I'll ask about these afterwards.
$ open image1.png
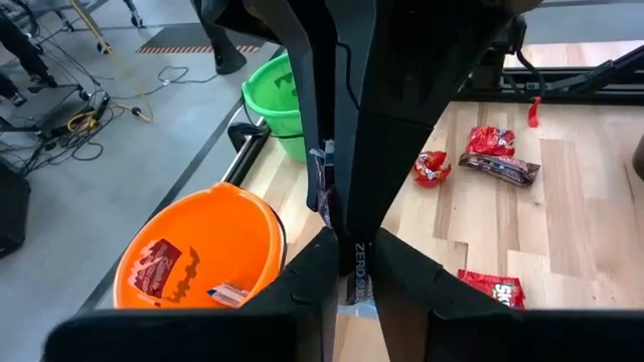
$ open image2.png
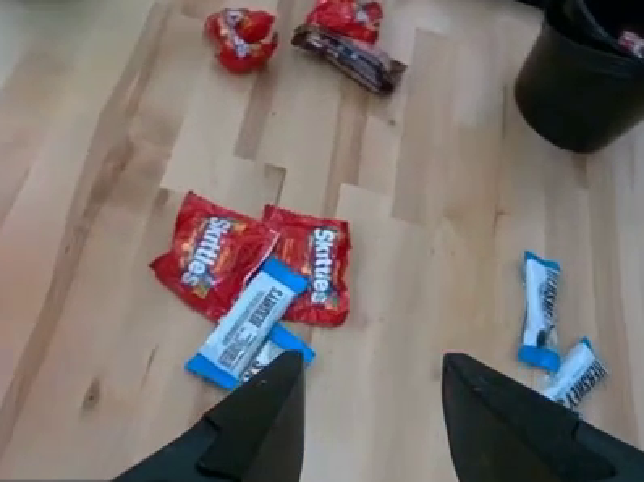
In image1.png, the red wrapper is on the right.
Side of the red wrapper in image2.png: left.
